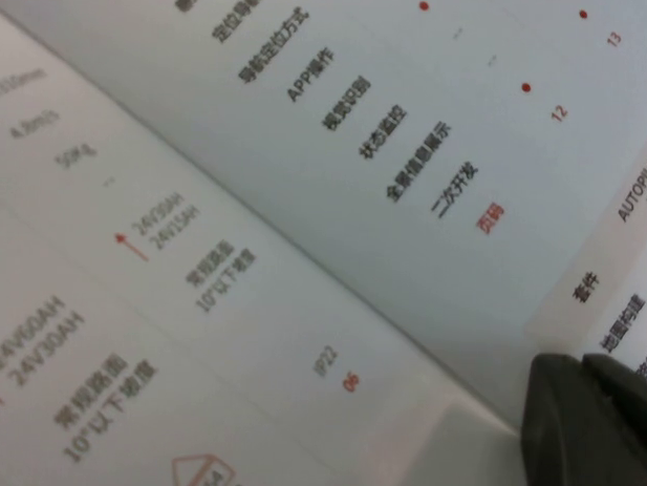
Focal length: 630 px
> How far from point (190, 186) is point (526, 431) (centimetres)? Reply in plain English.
The vector from point (526, 431) to point (190, 186) has a length of 7.3 centimeters.
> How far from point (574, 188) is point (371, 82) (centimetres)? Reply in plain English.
The vector from point (371, 82) to point (574, 188) has a length of 4.6 centimeters.
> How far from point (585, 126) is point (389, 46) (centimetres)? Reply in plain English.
The vector from point (389, 46) to point (585, 126) has a length of 4.4 centimeters.
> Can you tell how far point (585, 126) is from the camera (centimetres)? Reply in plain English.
Point (585, 126) sits 13.5 centimeters from the camera.
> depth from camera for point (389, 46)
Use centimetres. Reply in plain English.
The distance between the lens and point (389, 46) is 13.1 centimeters.
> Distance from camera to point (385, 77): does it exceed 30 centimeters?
no
